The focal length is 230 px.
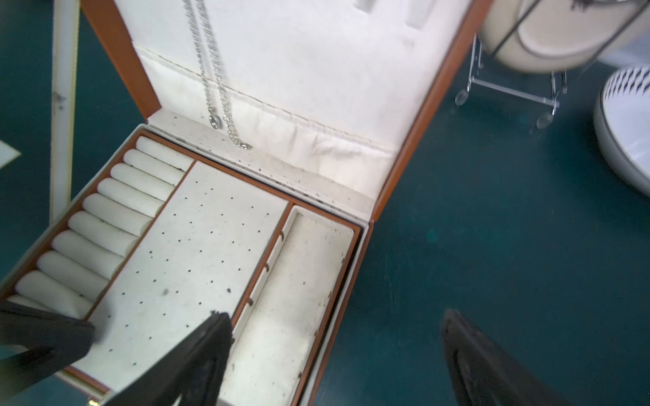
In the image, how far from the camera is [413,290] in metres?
0.24

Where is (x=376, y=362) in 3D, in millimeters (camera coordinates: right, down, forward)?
(44, 141, 210)

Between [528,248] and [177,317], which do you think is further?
[528,248]

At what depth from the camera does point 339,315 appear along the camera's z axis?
188mm

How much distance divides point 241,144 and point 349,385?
230 mm

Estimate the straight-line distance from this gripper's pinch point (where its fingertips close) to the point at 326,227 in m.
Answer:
0.11

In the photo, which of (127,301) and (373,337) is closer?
(127,301)

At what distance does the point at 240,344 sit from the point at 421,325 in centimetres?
16.7

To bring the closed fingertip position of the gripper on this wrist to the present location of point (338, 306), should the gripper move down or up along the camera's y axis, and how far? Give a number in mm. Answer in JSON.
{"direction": "down", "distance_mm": 31}

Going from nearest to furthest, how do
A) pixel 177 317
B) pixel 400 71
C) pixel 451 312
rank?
pixel 451 312 → pixel 400 71 → pixel 177 317

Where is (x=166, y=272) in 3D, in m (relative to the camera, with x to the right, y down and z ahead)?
(-0.127, 0.054, 0.178)

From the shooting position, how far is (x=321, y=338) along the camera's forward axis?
0.18m

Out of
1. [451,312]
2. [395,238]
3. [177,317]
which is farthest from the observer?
[395,238]

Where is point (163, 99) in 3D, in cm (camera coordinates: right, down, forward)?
(-16.1, -9.0, 22.1)

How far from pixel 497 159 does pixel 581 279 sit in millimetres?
155

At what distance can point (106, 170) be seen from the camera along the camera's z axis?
204 mm

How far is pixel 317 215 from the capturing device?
20.4 centimetres

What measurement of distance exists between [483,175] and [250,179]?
286 millimetres

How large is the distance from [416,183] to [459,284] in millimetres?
114

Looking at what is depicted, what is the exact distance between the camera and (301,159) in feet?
0.67

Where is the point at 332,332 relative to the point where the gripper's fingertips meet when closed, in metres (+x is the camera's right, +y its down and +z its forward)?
(0.002, 0.049, 0.087)

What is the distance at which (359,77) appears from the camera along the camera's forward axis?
0.14m

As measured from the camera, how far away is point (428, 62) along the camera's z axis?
0.393ft

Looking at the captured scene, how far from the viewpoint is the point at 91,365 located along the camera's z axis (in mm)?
154

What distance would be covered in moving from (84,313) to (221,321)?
0.15 meters

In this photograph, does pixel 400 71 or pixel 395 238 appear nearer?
pixel 400 71

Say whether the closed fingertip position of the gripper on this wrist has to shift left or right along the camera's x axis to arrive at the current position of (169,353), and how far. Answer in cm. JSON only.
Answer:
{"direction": "left", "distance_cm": 5.6}
